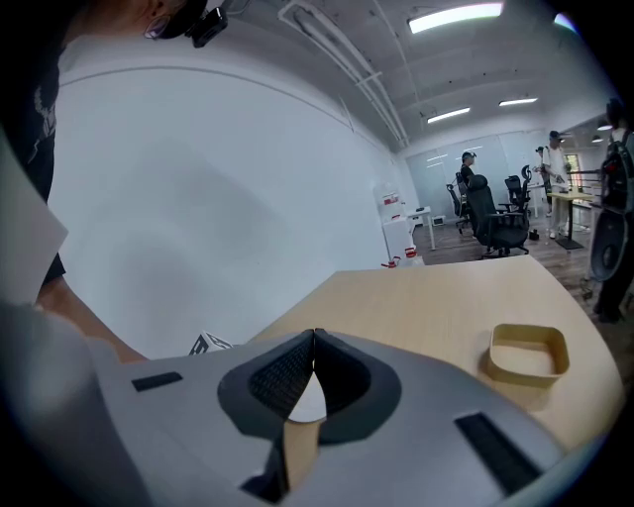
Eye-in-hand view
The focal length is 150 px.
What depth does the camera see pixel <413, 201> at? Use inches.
149.3
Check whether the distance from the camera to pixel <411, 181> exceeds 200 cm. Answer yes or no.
yes
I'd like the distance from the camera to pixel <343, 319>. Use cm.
47.6
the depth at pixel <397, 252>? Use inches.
66.7
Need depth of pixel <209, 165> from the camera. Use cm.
44.9
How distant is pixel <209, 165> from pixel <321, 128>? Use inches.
40.7
